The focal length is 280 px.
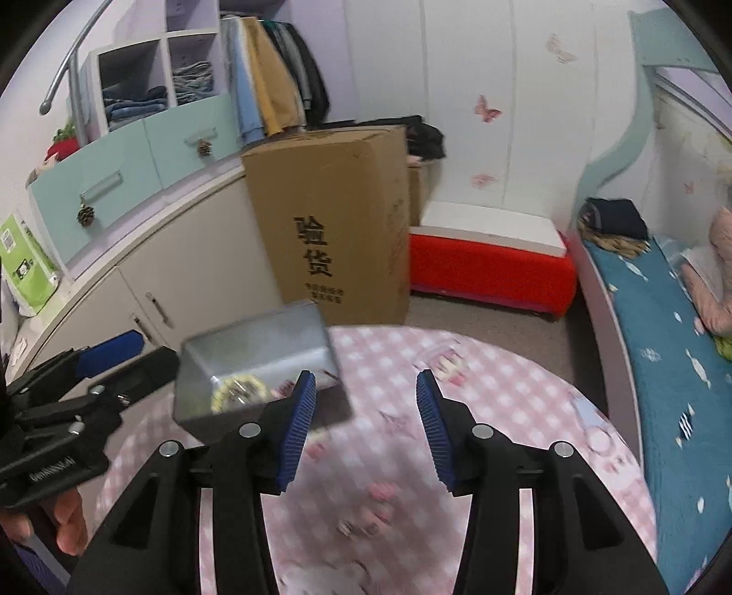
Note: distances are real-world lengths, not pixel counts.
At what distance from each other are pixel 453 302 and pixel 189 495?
1.364 m

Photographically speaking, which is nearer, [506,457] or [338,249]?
[506,457]

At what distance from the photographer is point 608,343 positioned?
671 millimetres

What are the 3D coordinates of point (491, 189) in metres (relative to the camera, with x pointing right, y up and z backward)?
(0.604, 0.574, -1.204)

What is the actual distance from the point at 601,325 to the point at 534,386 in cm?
82.4

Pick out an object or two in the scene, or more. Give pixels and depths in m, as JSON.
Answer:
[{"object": "beads", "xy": [238, 388], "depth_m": 0.263}, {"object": "box", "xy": [256, 348], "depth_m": 0.271}]

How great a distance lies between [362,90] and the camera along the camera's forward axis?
1055 millimetres

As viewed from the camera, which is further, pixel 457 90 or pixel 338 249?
pixel 457 90

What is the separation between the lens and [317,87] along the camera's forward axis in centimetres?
94.7

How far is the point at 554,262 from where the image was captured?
96.6 cm

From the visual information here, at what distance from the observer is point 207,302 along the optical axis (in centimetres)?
77.3

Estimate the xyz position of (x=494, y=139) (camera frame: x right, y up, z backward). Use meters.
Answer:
(0.582, 0.763, -1.034)

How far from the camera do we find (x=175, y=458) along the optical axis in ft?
0.188

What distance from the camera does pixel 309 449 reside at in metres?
0.218

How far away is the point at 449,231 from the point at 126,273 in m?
1.135

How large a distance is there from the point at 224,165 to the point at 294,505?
1015 millimetres

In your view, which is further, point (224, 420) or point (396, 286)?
point (396, 286)

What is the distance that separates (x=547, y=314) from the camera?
1197 millimetres
